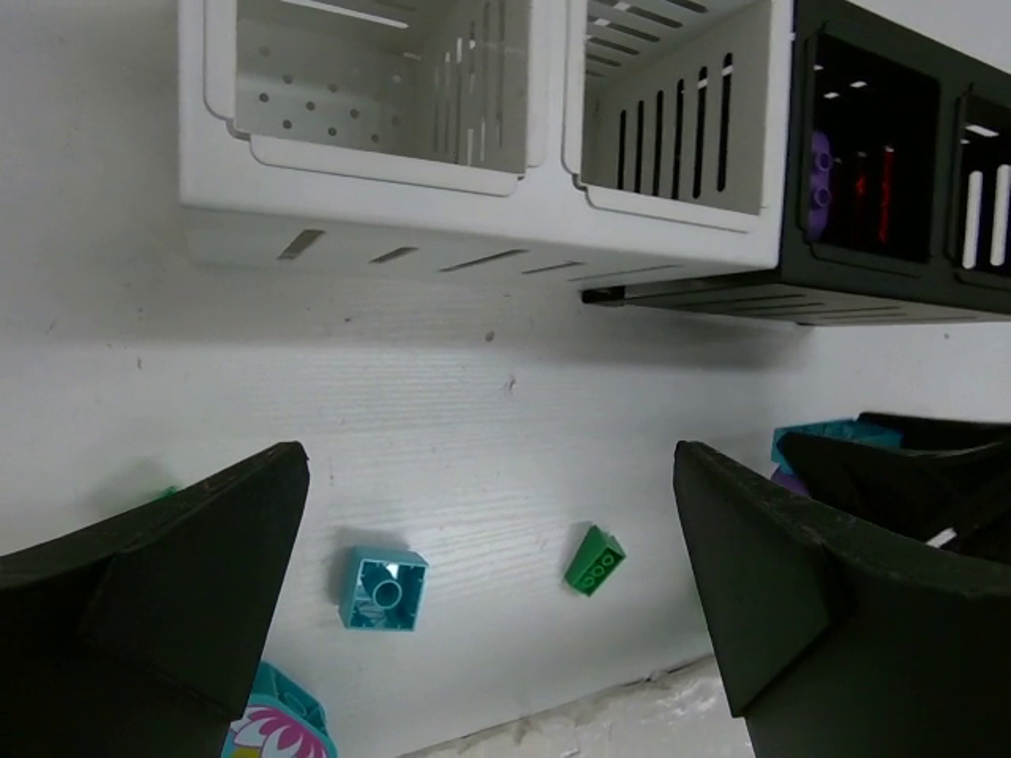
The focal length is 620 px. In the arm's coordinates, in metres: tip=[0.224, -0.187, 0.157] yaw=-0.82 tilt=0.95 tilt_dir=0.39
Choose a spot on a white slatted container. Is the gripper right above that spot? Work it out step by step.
White slatted container: pixel (387, 138)
Going straight down, the gripper lands at: (356, 418)
Offset right in the picture ≈ 0.008 m
Offset up in the picture ≈ 0.120 m
Picture right, in the arm's axes = (cos(yaw), sin(yaw)) = (cos(-0.82), sin(-0.82)) = (0.682, -0.731)
Picture up, in the arm's axes = (-sin(yaw), cos(yaw)) = (0.731, 0.682)
Move = offset right · picture right + offset up · picture up = 0.008 · (0.682, -0.731) + 0.120 · (0.731, 0.682) = (0.093, 0.076) m
Target = tip + move = (0.224, -0.187) + (0.093, 0.076) = (0.317, -0.111) m
Distance to move = √(0.093² + 0.076²) = 0.120 m
Lined up (within 0.02 m)? 0.120 ≥ 0.02, so no
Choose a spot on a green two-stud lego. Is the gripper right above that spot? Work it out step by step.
Green two-stud lego: pixel (597, 556)
Going straight down, the gripper lands at: (356, 418)
Offset right in the picture ≈ 0.123 m
Offset up in the picture ≈ -0.078 m
Picture right, in the arm's axes = (cos(yaw), sin(yaw)) = (cos(-0.82), sin(-0.82)) = (0.682, -0.731)
Picture up, in the arm's axes = (-sin(yaw), cos(yaw)) = (0.731, 0.682)
Move = offset right · picture right + offset up · picture up = 0.123 · (0.682, -0.731) + (-0.078) · (0.731, 0.682) = (0.027, -0.143) m
Target = tip + move = (0.224, -0.187) + (0.027, -0.143) = (0.251, -0.330) m
Distance to move = √(0.027² + (-0.143)²) = 0.146 m
Lined up (within 0.02 m)? 0.146 ≥ 0.02, so no
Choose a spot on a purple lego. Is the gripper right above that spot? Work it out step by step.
Purple lego: pixel (823, 161)
Going straight down, the gripper lands at: (356, 418)
Offset right in the picture ≈ 0.194 m
Offset up in the picture ≈ 0.116 m
Picture right, in the arm's axes = (cos(yaw), sin(yaw)) = (cos(-0.82), sin(-0.82)) = (0.682, -0.731)
Picture up, in the arm's axes = (-sin(yaw), cos(yaw)) = (0.731, 0.682)
Move = offset right · picture right + offset up · picture up = 0.194 · (0.682, -0.731) + 0.116 · (0.731, 0.682) = (0.217, -0.063) m
Target = tip + move = (0.224, -0.187) + (0.217, -0.063) = (0.441, -0.250) m
Distance to move = √(0.217² + (-0.063)²) = 0.226 m
Lined up (within 0.02 m)? 0.226 ≥ 0.02, so no
